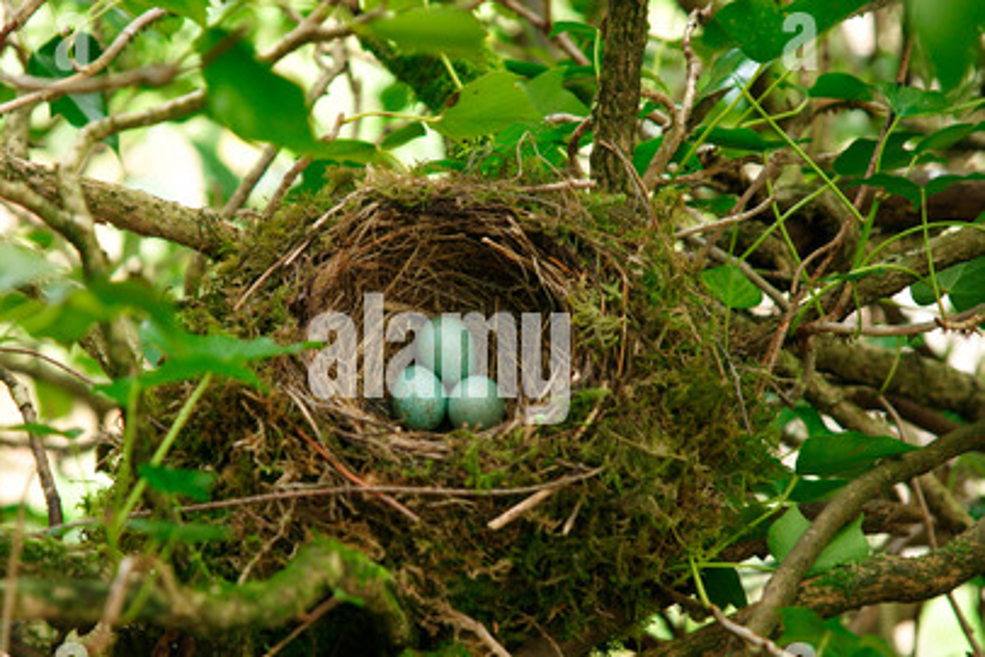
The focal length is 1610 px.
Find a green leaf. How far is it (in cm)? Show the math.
Location: (197, 360)
Endpoints: (95, 389), (316, 343)
Size in the image = √((316 - 95)² + (389 - 343)²) = 226 px
Actual size ≈ 6.4 cm
Depth = focal length × actual size / size in the image = 1610 × 6.4 / 226 = 45.6 cm
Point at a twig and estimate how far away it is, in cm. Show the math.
Location: (369, 488)
Endpoints: (64, 527), (598, 473)
Size in the image = √((598 - 64)² + (527 - 473)²) = 537 px
Actual size ≈ 17.8 cm
Depth = focal length × actual size / size in the image = 1610 × 17.8 / 537 = 53.4 cm
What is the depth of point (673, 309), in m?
0.608
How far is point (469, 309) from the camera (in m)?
0.718
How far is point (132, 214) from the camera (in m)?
0.668
